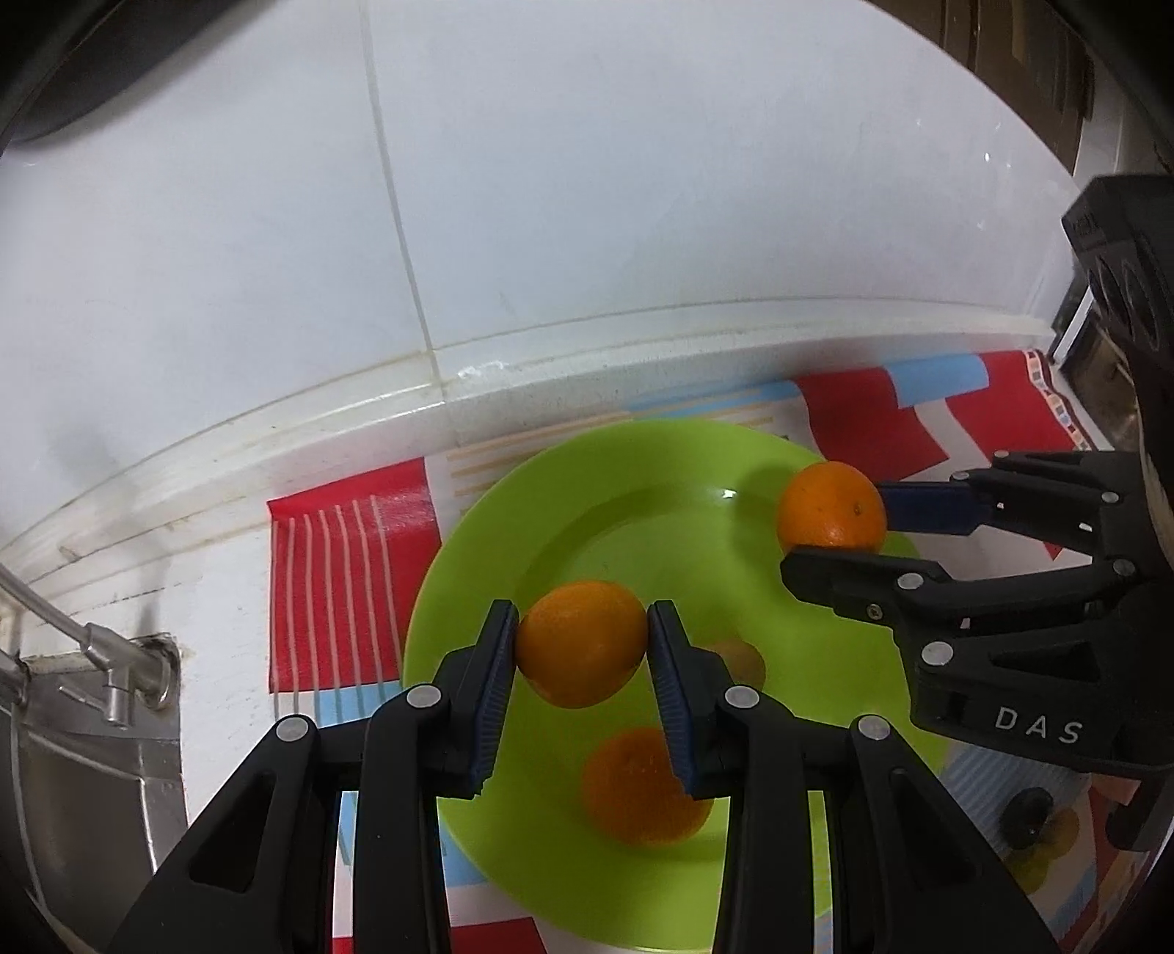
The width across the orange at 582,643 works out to 3.3 cm.
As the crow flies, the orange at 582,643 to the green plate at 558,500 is 9.3 cm.
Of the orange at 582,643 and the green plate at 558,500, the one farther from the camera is the green plate.
